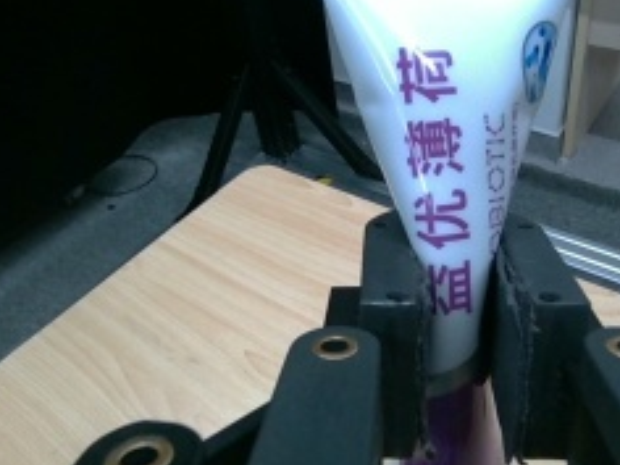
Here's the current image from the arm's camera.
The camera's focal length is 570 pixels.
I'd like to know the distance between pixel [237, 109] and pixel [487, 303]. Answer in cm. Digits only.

151.4

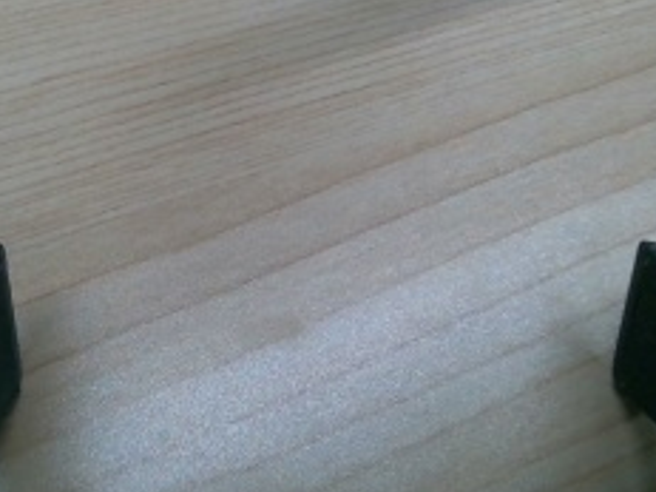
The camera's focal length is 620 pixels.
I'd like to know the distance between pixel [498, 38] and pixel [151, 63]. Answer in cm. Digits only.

7.4

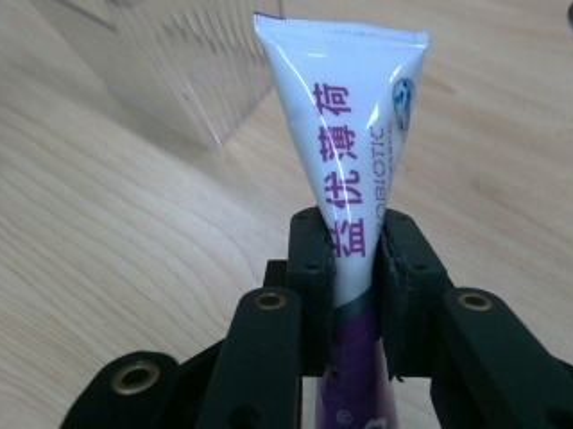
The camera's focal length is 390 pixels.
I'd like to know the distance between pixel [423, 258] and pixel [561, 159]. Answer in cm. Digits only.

18.5

